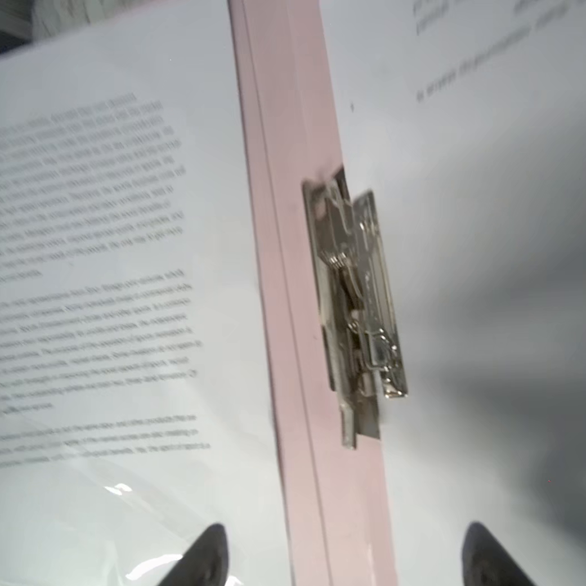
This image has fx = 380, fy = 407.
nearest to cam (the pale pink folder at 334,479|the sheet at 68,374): the pale pink folder
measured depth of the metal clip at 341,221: 140 millimeters
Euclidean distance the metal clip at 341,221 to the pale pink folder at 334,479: 95 millimeters
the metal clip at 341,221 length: 91 millimeters
